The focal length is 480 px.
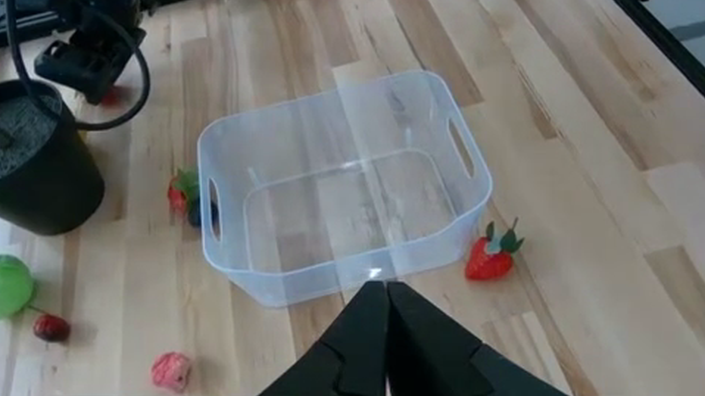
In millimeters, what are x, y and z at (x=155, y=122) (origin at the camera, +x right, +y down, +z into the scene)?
(-205, -77, 497)

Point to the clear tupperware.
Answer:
(318, 270)

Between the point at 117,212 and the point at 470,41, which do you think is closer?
the point at 117,212

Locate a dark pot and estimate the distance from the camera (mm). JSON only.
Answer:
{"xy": [9, 162], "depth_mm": 368}

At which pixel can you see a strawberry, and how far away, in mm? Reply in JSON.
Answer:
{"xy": [493, 253], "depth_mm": 346}

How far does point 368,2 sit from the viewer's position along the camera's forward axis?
1.868 ft

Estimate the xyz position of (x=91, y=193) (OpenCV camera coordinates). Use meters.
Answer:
(-0.236, -0.004, 0.429)

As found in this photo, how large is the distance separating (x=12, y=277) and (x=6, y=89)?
0.16 metres

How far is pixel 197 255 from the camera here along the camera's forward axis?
396 millimetres

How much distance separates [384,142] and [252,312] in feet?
0.63

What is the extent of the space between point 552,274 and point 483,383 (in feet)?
1.04

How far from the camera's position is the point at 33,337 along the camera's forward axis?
1.212ft

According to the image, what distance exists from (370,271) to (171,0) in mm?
478

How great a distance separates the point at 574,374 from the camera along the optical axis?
12.07 inches

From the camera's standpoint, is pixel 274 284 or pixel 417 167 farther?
pixel 417 167

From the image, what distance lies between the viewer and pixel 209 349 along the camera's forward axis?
347 millimetres

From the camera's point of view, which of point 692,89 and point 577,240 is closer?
point 577,240

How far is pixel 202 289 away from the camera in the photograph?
0.38 m

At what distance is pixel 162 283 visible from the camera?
0.39 m

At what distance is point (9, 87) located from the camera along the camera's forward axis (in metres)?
0.41
